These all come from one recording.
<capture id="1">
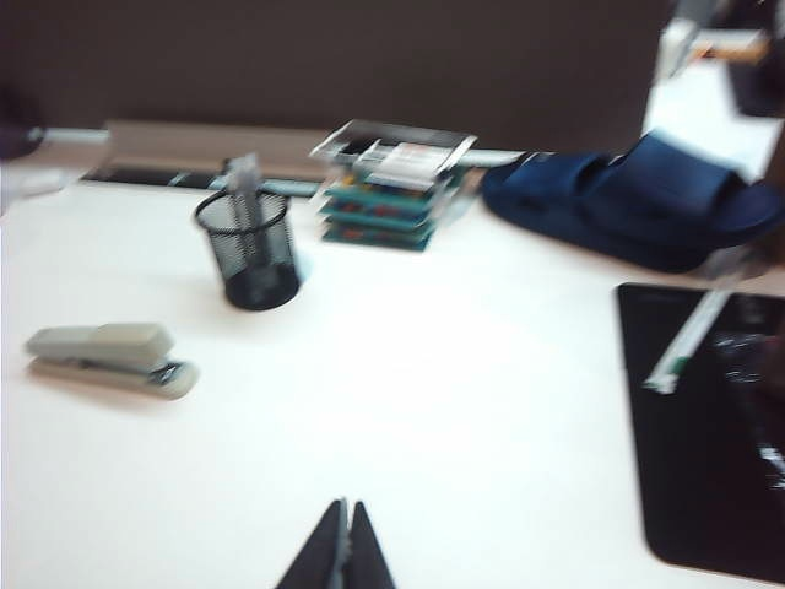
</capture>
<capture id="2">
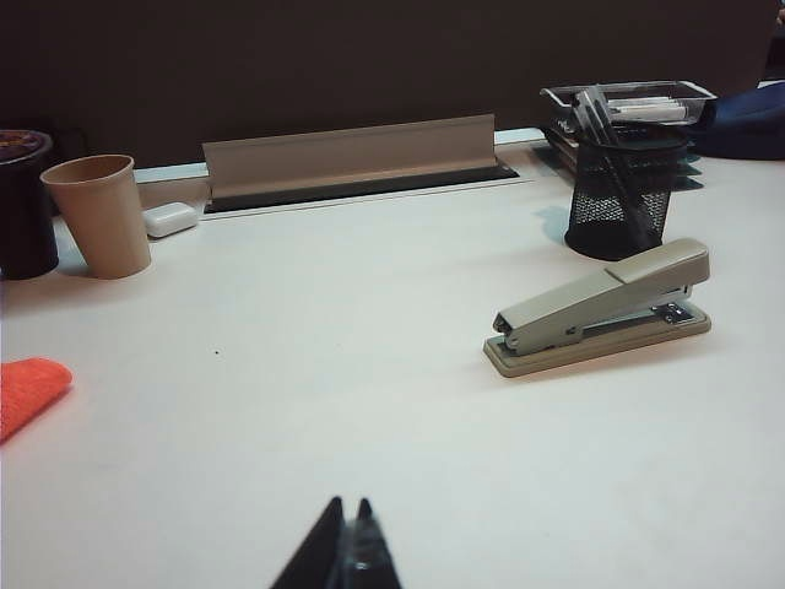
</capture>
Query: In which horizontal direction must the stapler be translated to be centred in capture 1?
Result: right
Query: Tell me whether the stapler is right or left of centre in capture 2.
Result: right
